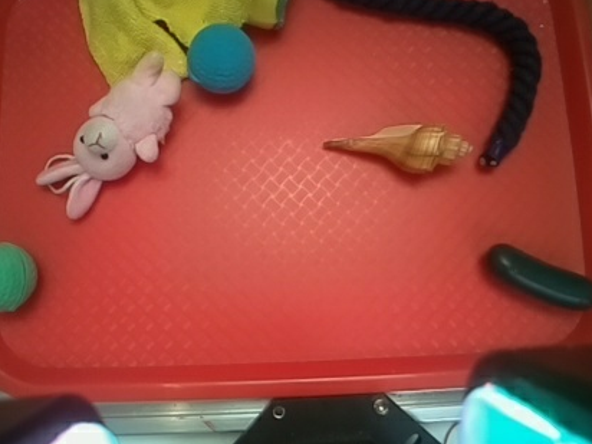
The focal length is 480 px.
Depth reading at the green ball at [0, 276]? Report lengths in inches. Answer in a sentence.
It's roughly 10.1 inches from the lens.

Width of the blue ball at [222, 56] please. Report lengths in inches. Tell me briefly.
Roughly 1.5 inches.

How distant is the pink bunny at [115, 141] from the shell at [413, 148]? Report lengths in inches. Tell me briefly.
6.7 inches

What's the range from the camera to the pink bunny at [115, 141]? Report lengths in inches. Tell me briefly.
Close to 10.5 inches.

